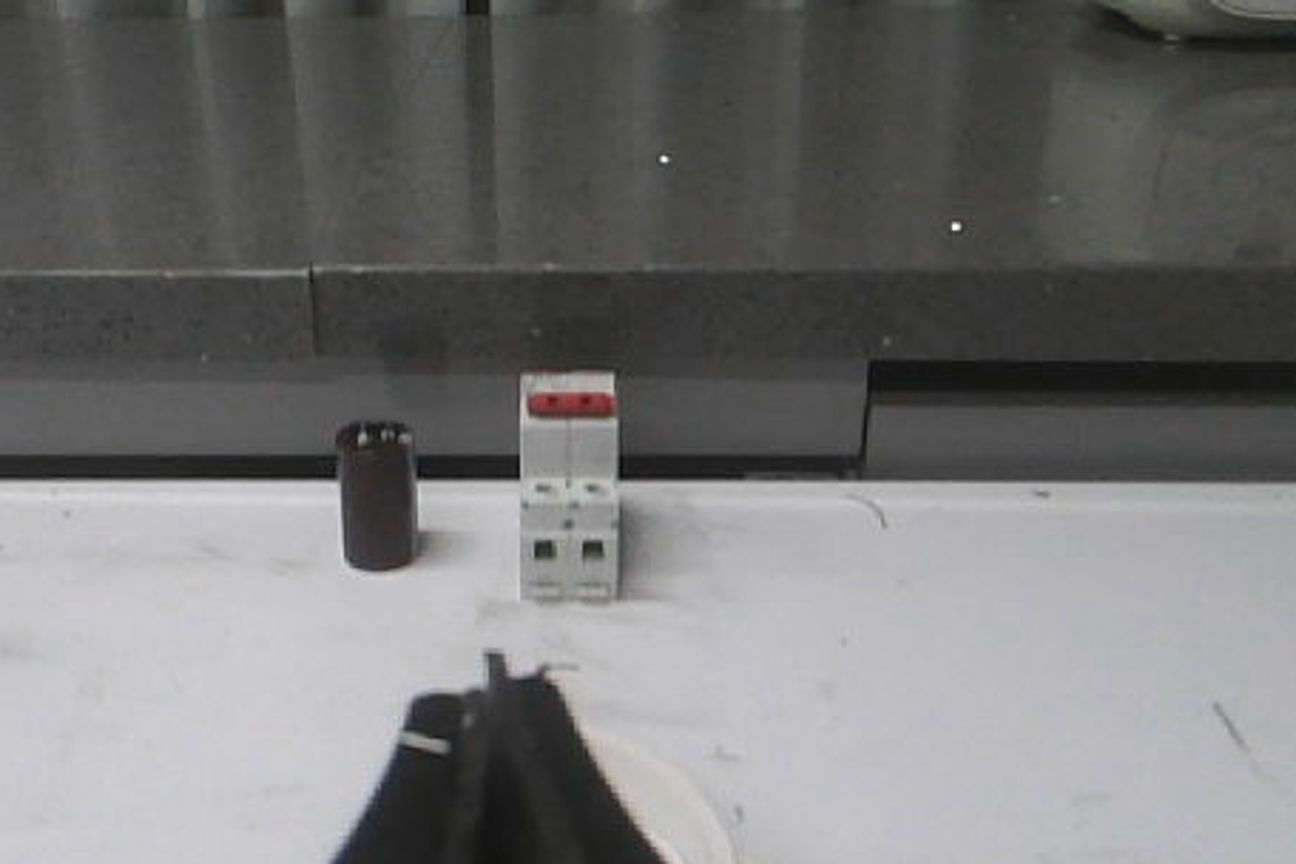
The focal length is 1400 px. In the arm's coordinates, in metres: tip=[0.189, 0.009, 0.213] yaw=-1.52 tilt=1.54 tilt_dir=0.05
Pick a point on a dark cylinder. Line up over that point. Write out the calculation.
Dark cylinder: at (376, 464)
Going straight down, the gripper lands: below the picture
Error right in the picture: about -0.048 m
Error up in the picture: about 0.374 m
Picture right, in the arm's axes = (cos(yaw), sin(yaw)) = (cos(-1.52), sin(-1.52)) = (0.051, -0.999)
Picture up, in the arm's axes = (-sin(yaw), cos(yaw)) = (0.999, 0.051)
Move = error right * picture right + error up * picture up = -0.048 * (0.051, -0.999) + 0.374 * (0.999, 0.051) = (0.371, 0.067) m
Target = tip + move = (0.189, 0.009) + (0.371, 0.067) = (0.560, 0.076) m
Distance to move = sqrt(0.371^2 + 0.067^2) = 0.377 m
Already lined up (within 0.02 m)? 0.377 >= 0.02, so no
